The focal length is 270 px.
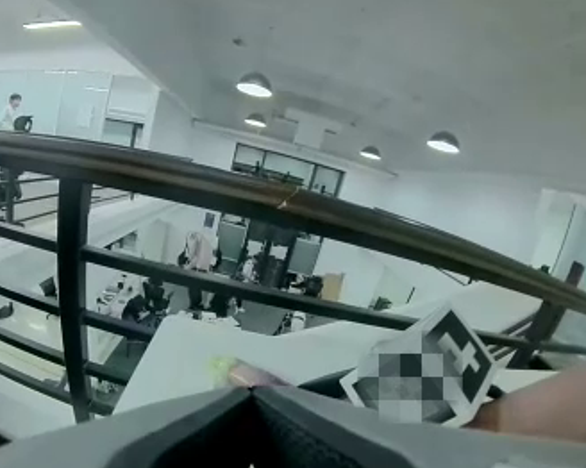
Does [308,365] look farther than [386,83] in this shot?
No

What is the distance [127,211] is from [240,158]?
13.322 feet

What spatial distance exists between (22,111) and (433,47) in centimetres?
728.7

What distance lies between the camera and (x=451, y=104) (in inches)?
184.10

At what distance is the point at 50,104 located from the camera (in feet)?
12.267

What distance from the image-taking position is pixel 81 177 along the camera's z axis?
449 mm

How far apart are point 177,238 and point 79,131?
4068mm

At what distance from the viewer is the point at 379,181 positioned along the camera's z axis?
7864 mm

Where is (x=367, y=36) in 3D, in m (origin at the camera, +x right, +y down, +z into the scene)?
(1.175, -2.959, 3.625)

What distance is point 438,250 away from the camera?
0.590 m

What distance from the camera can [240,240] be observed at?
747.3 centimetres

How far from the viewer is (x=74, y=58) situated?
3678 millimetres

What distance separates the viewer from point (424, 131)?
6114 mm

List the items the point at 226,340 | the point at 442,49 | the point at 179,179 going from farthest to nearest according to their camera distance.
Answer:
the point at 442,49
the point at 179,179
the point at 226,340

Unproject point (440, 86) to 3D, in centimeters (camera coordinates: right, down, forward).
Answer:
(261.3, -258.7, 428.6)

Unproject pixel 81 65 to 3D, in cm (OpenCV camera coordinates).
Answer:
(-382.7, -334.5, 376.5)

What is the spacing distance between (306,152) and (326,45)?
3.527 meters

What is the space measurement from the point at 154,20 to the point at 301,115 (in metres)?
4.149

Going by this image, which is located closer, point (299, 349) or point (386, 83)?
point (299, 349)

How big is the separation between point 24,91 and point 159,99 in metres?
2.907

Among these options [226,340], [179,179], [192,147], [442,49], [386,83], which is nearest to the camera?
[226,340]

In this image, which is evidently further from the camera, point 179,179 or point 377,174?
point 377,174

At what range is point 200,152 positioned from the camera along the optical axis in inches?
278.80
